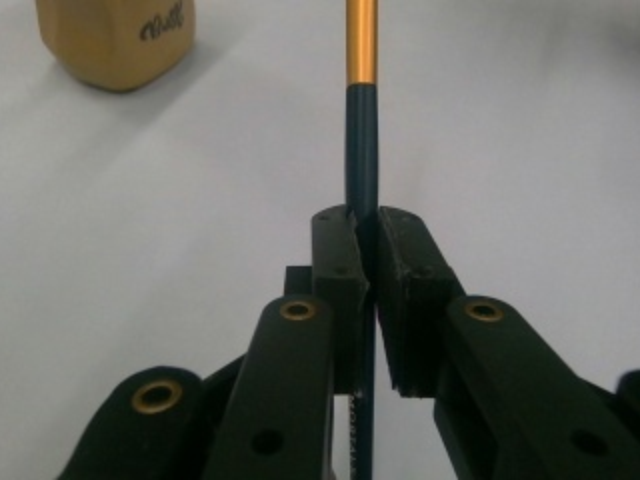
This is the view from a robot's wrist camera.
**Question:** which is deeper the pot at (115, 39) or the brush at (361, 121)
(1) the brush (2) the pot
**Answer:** (2)

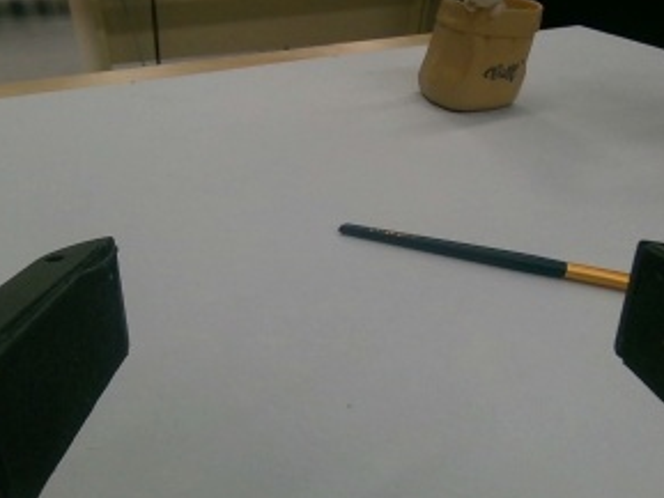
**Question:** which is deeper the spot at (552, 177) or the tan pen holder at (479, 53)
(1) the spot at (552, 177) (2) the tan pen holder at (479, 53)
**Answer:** (2)

